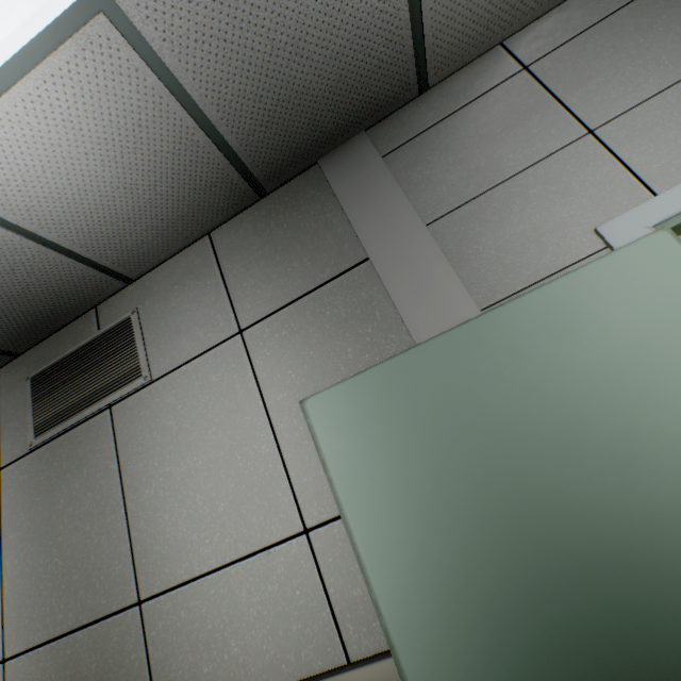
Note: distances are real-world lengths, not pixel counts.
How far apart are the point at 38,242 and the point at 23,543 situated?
1668mm

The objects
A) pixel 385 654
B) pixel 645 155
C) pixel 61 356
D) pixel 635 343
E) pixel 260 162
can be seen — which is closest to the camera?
pixel 635 343

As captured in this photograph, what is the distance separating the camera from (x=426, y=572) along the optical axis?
1.07m

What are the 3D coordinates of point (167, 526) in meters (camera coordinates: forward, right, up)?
(1.65, -0.84, -0.90)

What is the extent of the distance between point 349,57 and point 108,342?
2008 mm

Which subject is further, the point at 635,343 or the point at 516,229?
the point at 516,229

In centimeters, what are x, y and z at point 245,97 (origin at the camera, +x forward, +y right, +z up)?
(146, -41, 105)

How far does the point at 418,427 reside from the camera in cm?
120

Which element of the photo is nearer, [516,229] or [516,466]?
[516,466]

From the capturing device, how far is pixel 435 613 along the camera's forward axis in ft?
3.38

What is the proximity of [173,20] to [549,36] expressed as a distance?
169 centimetres

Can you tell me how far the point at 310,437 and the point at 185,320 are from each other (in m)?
1.01

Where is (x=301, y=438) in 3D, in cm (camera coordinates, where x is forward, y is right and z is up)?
(155, -18, -45)

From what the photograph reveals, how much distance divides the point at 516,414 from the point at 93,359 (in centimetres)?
231

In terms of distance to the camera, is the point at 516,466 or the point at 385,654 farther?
the point at 385,654

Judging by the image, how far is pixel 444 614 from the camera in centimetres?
103

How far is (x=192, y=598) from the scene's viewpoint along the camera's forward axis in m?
1.53

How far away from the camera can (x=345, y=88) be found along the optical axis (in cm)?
160

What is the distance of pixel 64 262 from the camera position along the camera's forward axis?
1.82 meters

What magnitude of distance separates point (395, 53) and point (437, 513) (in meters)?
1.92

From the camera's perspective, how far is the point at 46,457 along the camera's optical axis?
2.02 metres

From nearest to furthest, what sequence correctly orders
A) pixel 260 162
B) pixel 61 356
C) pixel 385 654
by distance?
pixel 385 654, pixel 260 162, pixel 61 356

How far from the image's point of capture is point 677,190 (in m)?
1.28
